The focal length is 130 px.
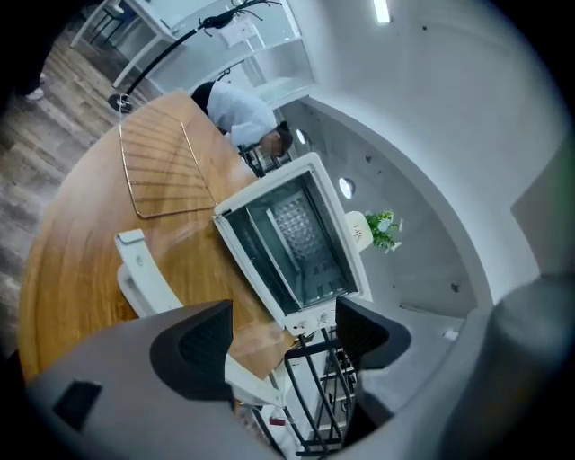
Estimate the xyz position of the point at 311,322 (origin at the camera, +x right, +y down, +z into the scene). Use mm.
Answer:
(69, 255, 333)

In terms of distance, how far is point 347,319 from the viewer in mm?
68

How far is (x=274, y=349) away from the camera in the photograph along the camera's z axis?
0.282 meters

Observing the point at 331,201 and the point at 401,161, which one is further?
the point at 401,161

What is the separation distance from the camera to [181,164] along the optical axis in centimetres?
25.6

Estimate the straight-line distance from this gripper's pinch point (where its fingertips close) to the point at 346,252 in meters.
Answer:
0.218

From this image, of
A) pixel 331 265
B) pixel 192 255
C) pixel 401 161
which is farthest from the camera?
pixel 401 161

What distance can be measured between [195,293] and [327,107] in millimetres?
2819

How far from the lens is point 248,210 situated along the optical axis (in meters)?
0.308

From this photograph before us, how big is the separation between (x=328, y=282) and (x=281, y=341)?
228mm

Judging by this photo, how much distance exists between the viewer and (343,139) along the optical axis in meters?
3.166

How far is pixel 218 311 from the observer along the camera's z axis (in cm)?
6.4

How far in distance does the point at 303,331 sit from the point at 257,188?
41.2 cm

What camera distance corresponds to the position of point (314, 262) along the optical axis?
1.827ft

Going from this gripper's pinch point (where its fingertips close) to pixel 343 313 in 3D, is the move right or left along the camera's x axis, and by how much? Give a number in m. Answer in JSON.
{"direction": "right", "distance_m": 0.027}

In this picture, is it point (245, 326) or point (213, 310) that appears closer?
point (213, 310)

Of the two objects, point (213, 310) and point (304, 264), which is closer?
point (213, 310)

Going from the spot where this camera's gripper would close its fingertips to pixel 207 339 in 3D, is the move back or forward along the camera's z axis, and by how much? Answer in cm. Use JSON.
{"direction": "back", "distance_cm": 5.9}

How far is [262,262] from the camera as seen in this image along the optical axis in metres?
0.346

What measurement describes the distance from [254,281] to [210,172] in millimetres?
357

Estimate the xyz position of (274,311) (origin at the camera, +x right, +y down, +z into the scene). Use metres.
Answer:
(-0.031, 0.208, 0.323)

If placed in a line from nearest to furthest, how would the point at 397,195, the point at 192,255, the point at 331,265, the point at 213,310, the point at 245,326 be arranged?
the point at 213,310
the point at 192,255
the point at 245,326
the point at 331,265
the point at 397,195

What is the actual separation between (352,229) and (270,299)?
292 mm

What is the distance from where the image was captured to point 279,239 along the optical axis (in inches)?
19.96

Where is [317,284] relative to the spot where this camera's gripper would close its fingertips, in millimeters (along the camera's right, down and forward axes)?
(95, 122, 317)

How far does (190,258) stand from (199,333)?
201 millimetres

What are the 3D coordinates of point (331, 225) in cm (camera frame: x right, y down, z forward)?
(10.1, -1.4, 29.1)
